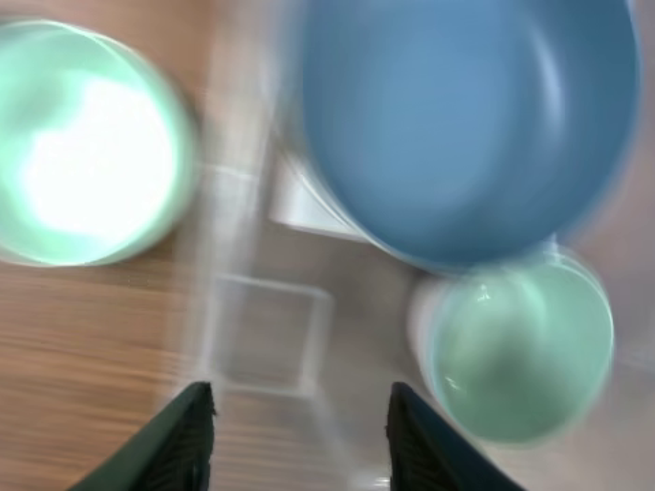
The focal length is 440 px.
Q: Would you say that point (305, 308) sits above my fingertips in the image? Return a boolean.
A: True.
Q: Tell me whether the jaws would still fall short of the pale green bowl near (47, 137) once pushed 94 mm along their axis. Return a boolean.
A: True
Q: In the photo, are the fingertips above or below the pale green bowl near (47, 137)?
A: The fingertips appear below the pale green bowl near (47, 137) in the photo.
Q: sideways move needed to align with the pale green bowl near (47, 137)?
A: Just about 6.0 in left.
